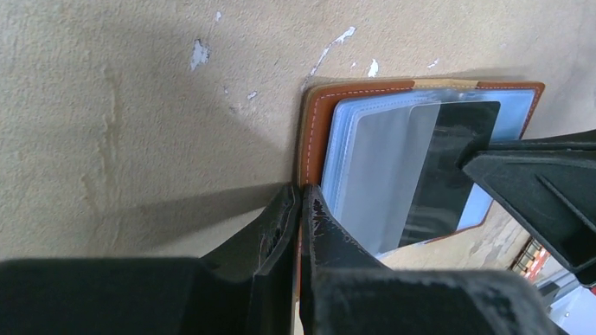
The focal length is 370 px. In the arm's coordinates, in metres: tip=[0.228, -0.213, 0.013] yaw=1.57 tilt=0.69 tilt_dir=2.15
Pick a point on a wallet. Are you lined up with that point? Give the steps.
Wallet: at (316, 123)
Spot straight below the gripper: (293, 185)
Offset right in the picture ≈ 0.008 m
Offset up in the picture ≈ 0.029 m
Picture right, in the arm's axes = (cos(yaw), sin(yaw)) = (cos(1.57), sin(1.57)) = (0.001, 1.000)
Picture up, in the arm's axes = (-sin(yaw), cos(yaw)) = (-1.000, 0.001)
Move = offset right · picture right + offset up · picture up = 0.008 · (0.001, 1.000) + 0.029 · (-1.000, 0.001) = (-0.029, 0.008) m
Target = tip + move = (0.228, -0.213) + (-0.029, 0.008) = (0.199, -0.205) m
Length of the move = √((-0.029)² + 0.008²) = 0.030 m
Lined up (within 0.02 m)? 0.030 ≥ 0.02, so no
